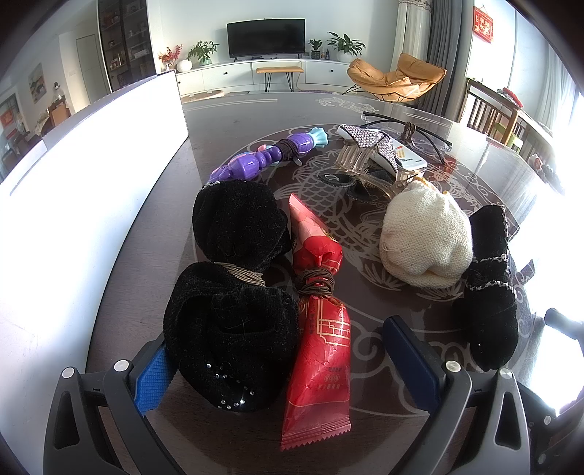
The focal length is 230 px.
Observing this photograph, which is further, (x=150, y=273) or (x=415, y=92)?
(x=415, y=92)

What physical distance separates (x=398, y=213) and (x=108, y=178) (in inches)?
7.59

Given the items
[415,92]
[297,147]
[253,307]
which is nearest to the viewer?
[253,307]

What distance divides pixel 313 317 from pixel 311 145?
16.4cm

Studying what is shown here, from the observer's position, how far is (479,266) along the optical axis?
91 mm

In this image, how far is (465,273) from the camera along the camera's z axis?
9.9cm

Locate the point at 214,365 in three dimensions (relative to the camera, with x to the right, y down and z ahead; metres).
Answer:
(-0.026, 0.040, 0.072)

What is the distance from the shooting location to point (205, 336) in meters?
0.08

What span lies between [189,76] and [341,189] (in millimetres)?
2835

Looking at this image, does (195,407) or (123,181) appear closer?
(195,407)

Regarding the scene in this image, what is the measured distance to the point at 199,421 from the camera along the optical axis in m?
0.08

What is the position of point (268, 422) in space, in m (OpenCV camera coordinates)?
(-0.008, 0.079, 0.083)

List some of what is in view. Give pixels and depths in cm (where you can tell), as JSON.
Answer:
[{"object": "purple toy", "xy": [256, 161], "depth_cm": 14.3}, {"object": "red snack packet", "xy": [318, 351], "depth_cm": 7.7}, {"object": "cream knitted pouch", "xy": [423, 238], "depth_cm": 10.0}, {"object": "white box", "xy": [91, 190]}]

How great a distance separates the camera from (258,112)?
0.963 feet

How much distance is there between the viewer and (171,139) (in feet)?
0.69

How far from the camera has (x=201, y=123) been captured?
280 millimetres

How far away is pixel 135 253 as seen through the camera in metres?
0.14

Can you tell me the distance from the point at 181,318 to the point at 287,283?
2.53 inches
